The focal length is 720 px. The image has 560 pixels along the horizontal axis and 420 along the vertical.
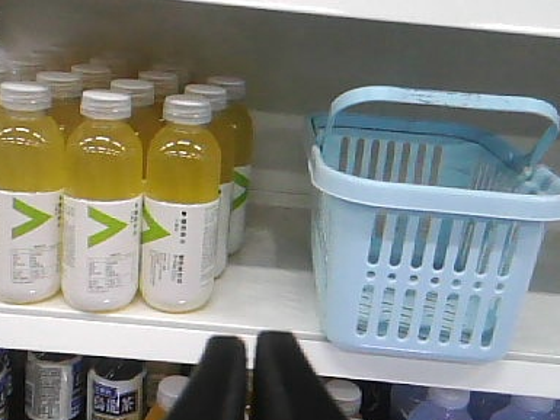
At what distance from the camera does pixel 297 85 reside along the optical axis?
2.932 ft

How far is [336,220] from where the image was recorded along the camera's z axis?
556 mm

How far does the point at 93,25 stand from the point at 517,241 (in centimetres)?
57.1

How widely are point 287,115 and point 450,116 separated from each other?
7.97 inches

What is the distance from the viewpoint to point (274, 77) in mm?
891

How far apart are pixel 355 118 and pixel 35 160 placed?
33.9 centimetres

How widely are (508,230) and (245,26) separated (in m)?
0.456

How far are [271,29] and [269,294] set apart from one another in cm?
35.4

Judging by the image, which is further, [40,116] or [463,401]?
[463,401]

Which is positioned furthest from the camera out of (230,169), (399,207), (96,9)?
(96,9)

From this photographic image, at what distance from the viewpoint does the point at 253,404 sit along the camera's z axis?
0.101 m

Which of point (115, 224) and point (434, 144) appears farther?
point (434, 144)

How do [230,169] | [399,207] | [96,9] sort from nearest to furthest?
[399,207], [230,169], [96,9]

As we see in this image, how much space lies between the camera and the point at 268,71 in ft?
2.916

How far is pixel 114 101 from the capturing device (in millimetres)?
566

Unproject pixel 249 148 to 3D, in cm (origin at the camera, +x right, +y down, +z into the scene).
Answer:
(-3.2, -6.3, 73.5)

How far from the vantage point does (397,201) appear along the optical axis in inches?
20.52

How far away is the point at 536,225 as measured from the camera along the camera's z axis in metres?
0.544

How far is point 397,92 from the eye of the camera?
530 millimetres

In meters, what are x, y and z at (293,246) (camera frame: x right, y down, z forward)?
(0.014, 0.041, 0.805)

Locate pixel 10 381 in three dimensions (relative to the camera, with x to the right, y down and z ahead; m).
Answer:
(-0.282, 0.180, 0.751)

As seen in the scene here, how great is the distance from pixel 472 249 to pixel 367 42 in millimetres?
405
